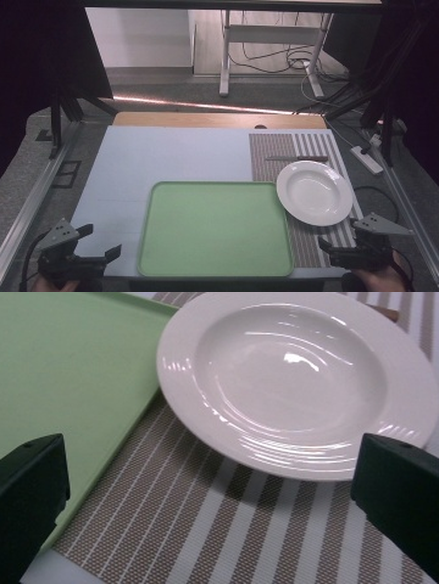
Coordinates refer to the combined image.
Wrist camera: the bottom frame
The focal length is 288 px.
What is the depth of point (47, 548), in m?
0.181
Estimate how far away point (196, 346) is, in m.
0.245
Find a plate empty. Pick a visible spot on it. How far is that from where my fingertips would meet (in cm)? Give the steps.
Where the fingertips would meet: pixel (204, 447), depth ≈ 11.2 cm
Plate empty: pixel (299, 372), depth ≈ 25.6 cm
Forward = object depth - fingertip depth = 25.6 - 11.2 = 14.4 cm
Right of the fingertips ≈ 9.7 cm
Down from the fingertips ≈ -5.7 cm
Distance = √(forward² + right² + down²) = √(14.4² + 9.7² + (-5.7)²) = 18.3 cm
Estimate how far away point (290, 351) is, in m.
0.268
